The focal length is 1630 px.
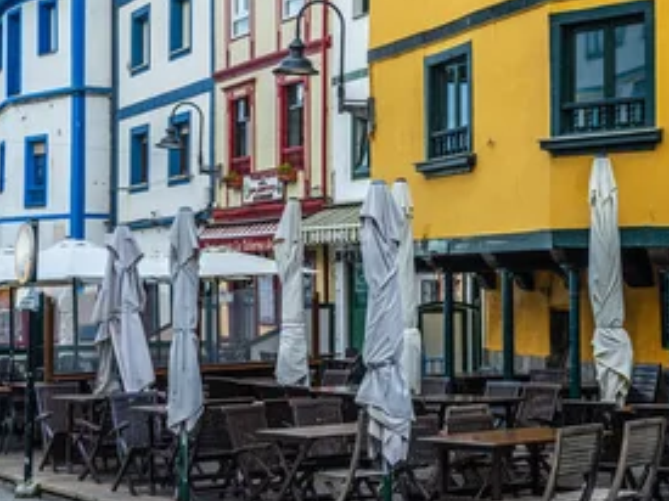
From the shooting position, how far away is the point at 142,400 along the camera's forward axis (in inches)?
683

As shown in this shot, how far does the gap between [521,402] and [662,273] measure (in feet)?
12.6

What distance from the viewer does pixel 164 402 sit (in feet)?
58.4

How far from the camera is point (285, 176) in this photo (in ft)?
102

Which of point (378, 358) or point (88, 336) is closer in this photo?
point (378, 358)

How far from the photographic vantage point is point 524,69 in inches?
734

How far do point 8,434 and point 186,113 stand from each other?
16.3 m

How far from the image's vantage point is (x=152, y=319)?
84.3 feet

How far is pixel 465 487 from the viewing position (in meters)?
12.5

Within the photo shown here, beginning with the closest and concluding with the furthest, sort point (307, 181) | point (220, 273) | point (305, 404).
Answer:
point (305, 404), point (220, 273), point (307, 181)

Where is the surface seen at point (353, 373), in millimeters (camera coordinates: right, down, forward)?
(254, 1637, 21984)

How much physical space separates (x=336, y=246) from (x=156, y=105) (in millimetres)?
10145

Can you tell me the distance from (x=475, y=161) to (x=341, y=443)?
667cm

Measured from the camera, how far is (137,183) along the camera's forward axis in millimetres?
39509

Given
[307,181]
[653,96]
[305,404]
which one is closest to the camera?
[305,404]

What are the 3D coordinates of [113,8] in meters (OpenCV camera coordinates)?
(-5.63, -6.16, 41.18)

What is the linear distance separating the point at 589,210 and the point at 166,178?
20.8m

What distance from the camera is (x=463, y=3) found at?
65.9 ft

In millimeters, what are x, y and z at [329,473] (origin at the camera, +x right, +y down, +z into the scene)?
(-42, 1757, 13032)

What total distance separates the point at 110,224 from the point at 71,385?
21.8m

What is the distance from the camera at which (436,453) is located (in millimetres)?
11883

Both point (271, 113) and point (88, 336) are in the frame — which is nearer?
point (88, 336)

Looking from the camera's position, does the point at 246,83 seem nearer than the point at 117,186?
Yes
